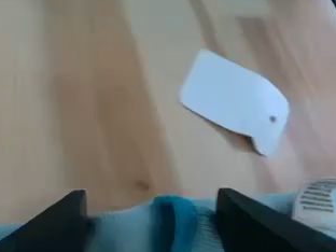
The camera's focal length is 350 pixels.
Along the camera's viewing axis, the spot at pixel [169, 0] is 6.5 inches out.
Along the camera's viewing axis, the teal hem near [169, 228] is 4.2 inches out.
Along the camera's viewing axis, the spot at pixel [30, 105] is 4.4 inches out.
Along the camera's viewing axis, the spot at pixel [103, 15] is 5.7 inches out.
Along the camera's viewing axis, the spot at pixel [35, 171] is 4.1 inches out.
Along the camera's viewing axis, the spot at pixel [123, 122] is 5.0 inches out.
